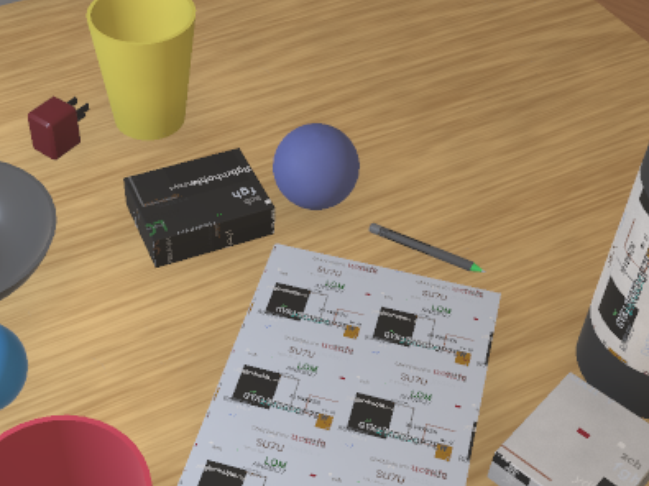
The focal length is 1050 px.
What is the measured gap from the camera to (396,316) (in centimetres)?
67.5

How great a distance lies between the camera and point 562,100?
0.874m

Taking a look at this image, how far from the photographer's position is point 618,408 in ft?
2.066

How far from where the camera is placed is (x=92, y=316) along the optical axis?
0.689 meters

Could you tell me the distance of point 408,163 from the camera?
2.661 feet

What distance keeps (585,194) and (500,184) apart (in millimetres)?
63

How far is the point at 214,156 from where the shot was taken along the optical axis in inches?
30.03

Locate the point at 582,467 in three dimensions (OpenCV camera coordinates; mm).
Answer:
(144, 125, 600)

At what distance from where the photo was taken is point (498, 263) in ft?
2.437

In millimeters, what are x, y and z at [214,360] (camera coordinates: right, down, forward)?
(-70, 75, 670)

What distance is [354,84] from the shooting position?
0.876m

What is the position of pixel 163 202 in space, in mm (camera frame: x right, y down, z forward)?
(-112, -28, 727)

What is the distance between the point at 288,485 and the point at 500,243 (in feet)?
0.856

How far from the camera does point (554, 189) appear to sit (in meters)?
0.799
